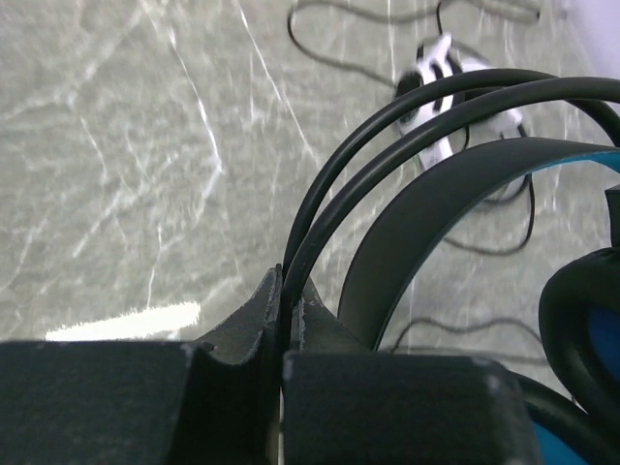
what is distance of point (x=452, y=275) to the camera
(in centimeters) 46.9 cm.
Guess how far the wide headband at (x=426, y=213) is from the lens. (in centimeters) 12.6 cm.
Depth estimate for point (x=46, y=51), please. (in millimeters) 435 mm.
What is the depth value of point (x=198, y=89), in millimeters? 465 mm.
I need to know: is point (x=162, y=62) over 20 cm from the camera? Yep.
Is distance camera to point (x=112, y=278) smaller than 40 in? Yep.
